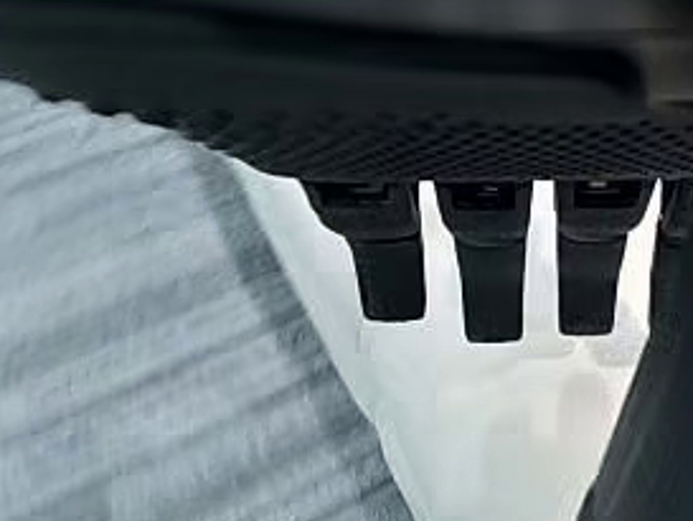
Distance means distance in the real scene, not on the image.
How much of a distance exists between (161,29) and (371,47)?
0.055ft

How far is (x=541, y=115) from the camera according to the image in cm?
7.2

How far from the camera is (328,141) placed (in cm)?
8.8

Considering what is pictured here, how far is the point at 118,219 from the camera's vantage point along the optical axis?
73.5cm

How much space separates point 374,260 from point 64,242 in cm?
61.7

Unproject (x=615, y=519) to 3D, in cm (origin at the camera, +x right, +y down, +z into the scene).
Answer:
(2.6, 2.6, 7.3)

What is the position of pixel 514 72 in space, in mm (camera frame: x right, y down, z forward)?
(14, -16, 65)

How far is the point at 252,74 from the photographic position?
7.1 cm

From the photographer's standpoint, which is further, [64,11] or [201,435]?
[201,435]

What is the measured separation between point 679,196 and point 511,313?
6.8 cm

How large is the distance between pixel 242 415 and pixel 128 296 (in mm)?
142

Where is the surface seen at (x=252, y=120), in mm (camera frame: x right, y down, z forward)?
(-8, -13, 79)

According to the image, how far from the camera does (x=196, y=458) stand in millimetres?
658

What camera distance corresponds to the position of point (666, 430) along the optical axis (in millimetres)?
64

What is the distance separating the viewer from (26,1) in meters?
0.068

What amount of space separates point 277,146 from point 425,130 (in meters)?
0.018

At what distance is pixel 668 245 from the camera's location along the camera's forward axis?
4.18 inches

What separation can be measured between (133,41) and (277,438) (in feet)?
1.990

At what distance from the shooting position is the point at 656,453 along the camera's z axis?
0.217 feet
